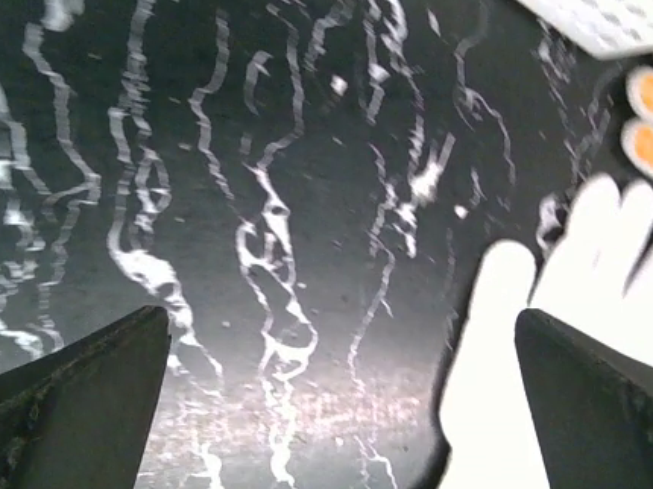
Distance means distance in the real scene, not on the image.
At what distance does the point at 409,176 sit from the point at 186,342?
0.13 m

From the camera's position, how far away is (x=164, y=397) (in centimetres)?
27.3

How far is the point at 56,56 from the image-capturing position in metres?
0.24

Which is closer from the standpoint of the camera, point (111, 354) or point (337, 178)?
point (111, 354)

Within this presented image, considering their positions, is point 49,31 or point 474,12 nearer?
point 49,31

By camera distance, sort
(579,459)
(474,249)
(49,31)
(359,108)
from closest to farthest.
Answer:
(579,459)
(49,31)
(359,108)
(474,249)

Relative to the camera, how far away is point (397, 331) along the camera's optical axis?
0.30 m

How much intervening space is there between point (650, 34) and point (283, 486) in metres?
0.28

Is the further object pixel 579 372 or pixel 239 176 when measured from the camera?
pixel 239 176

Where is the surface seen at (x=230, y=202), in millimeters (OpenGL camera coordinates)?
(-44, 19, -272)

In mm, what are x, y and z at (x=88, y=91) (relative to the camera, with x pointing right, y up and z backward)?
(-99, 63, -249)

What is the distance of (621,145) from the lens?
33.7 cm

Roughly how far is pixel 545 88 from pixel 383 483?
0.23 meters

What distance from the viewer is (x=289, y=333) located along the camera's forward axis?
28.8 cm

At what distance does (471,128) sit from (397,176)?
0.160ft

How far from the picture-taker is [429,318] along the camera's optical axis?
310 millimetres

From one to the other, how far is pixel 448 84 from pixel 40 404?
0.844ft

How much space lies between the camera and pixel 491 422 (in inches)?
12.69

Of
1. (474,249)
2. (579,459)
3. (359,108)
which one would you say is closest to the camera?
(579,459)

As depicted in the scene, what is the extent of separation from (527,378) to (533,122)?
21.4 centimetres

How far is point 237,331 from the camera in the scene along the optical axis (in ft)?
0.92

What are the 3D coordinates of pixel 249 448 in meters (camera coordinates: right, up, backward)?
(-0.037, -0.099, -0.288)

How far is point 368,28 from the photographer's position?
0.28 metres
